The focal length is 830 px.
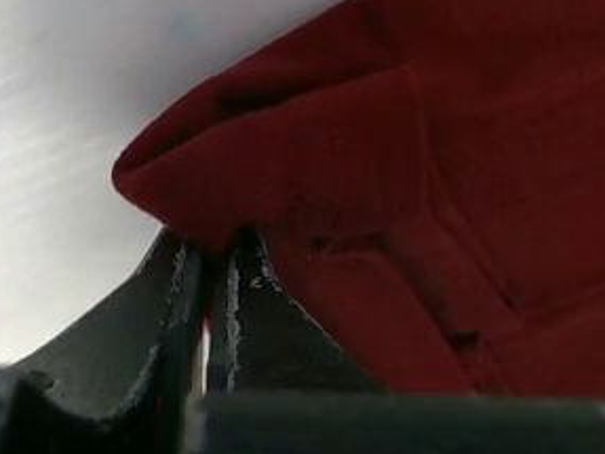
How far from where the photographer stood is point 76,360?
0.081 metres

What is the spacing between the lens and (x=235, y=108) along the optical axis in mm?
145

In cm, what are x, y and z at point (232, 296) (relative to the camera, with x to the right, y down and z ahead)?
(-0.9, 0.8, 10.3)

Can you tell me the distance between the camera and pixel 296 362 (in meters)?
0.084

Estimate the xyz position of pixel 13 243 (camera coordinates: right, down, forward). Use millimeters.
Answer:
(-58, 3, 165)

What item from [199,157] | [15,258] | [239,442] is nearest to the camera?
[239,442]

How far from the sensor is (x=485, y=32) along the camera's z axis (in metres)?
0.150

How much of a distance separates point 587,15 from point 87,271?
11.2 cm

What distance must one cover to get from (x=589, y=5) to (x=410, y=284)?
0.241 feet

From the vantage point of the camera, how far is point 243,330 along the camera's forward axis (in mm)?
92

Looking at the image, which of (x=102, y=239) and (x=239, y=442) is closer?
(x=239, y=442)

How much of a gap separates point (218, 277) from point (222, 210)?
0.031 metres

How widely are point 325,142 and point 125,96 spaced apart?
0.037 meters

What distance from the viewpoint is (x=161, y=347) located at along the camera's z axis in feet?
0.285

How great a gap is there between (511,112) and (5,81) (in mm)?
97

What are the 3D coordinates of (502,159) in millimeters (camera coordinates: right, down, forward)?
(42, -14, 175)

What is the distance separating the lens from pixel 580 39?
0.156 metres

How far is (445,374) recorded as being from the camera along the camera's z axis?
0.215 meters

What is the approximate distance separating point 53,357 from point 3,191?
0.267 feet

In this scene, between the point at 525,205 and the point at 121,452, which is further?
the point at 525,205

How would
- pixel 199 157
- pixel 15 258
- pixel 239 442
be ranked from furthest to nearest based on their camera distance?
pixel 15 258
pixel 199 157
pixel 239 442

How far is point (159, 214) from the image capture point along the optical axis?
14.5 cm
